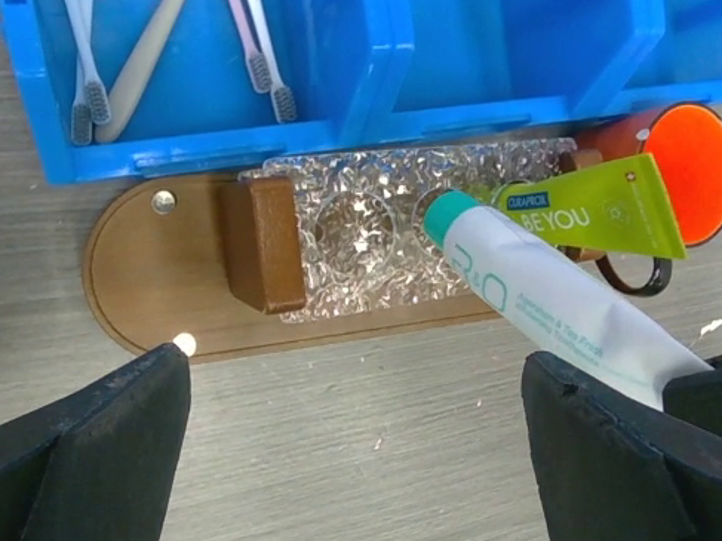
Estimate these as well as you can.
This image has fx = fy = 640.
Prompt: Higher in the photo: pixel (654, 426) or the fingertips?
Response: the fingertips

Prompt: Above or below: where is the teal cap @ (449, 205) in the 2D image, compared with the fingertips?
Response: above

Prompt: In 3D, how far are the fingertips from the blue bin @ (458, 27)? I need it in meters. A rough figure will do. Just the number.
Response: 0.33

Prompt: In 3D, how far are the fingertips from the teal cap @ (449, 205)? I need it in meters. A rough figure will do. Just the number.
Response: 0.15

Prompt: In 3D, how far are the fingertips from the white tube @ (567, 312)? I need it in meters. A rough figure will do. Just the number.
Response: 0.11

